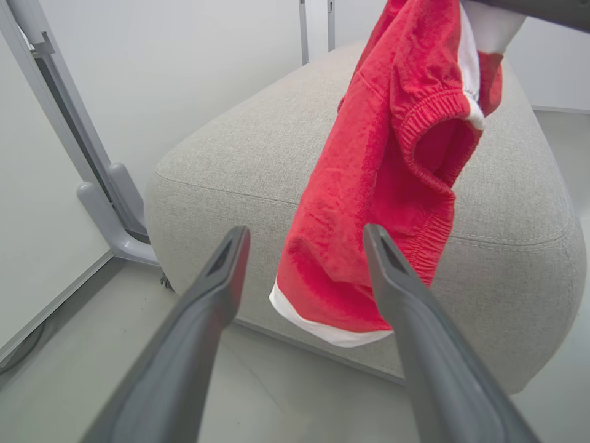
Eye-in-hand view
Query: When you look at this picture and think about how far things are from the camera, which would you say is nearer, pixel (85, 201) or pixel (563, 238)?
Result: pixel (563, 238)
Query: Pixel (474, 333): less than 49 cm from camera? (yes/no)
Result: Yes.
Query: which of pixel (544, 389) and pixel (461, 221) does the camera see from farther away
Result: pixel (544, 389)
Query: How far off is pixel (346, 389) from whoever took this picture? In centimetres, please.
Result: 49.6
